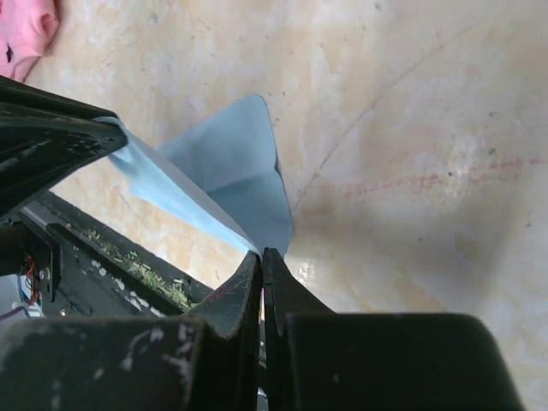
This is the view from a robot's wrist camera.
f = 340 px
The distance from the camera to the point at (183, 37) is 0.21 m.
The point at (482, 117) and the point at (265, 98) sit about 0.10 m from each other.
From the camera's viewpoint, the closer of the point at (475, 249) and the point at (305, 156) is the point at (475, 249).
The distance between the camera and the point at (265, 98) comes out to 0.17 m.
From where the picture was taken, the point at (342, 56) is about 0.14 m away.
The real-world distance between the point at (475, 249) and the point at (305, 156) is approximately 0.08 m.
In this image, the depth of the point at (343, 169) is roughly 0.15 m.
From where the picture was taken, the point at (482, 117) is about 0.11 m away.
